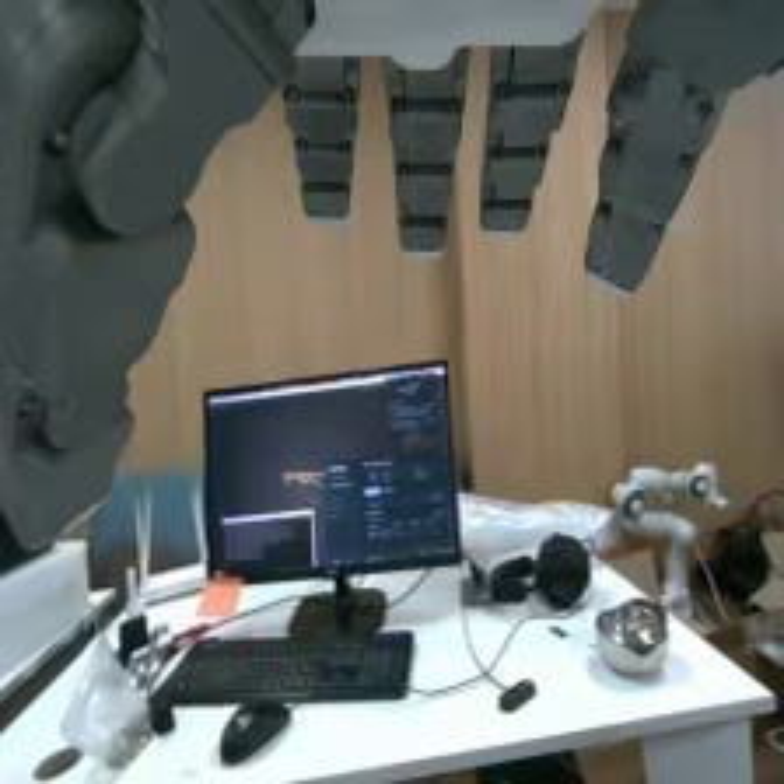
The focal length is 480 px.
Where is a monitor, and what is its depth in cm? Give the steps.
Location: (337, 477)
Edge pixels: (208, 490), (452, 472)
Size in pixels = √((452 - 208)² + (490 - 472)²) = 245 px
Actual size ≈ 53.4 cm
Distance from the camera = focal length · actual size / size in pixels = 480 · 53.4 / 245 = 104.6 cm
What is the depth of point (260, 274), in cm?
272.2
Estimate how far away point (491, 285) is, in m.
2.541
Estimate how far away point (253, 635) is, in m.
1.011
